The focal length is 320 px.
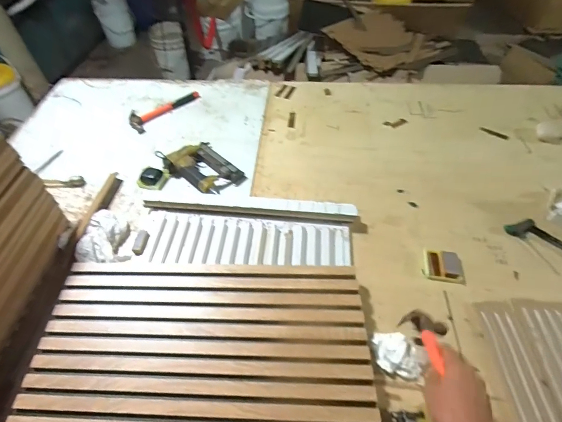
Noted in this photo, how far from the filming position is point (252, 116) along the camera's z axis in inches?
40.83

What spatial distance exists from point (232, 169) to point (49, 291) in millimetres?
510

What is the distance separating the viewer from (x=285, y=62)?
6.623ft

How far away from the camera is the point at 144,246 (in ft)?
2.351

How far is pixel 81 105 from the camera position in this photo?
1.047 m

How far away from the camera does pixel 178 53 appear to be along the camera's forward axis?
200.1 cm

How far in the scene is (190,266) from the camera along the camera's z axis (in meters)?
0.684

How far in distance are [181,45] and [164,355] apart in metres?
1.937

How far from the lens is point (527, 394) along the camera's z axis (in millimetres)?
574

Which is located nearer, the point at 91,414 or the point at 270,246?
the point at 91,414

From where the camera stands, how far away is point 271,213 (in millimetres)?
768

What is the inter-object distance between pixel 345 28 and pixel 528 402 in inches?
79.79

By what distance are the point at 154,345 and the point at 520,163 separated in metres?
0.973

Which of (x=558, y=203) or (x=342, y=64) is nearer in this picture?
(x=558, y=203)

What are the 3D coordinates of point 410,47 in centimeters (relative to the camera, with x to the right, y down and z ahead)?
(78.9, -101.2, 208.9)

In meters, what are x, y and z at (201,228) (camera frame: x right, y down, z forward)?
(-0.190, 0.041, 0.748)

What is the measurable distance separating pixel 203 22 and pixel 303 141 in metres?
2.040

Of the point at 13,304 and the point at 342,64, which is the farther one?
the point at 342,64

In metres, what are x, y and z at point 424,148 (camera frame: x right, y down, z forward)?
(0.399, -0.175, 0.954)

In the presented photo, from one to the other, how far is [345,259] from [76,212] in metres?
0.678

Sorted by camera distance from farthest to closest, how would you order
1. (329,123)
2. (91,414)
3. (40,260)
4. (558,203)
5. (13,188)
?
(329,123), (558,203), (40,260), (13,188), (91,414)

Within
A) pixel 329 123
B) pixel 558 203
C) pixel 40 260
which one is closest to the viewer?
pixel 40 260

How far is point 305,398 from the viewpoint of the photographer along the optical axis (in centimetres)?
52.0
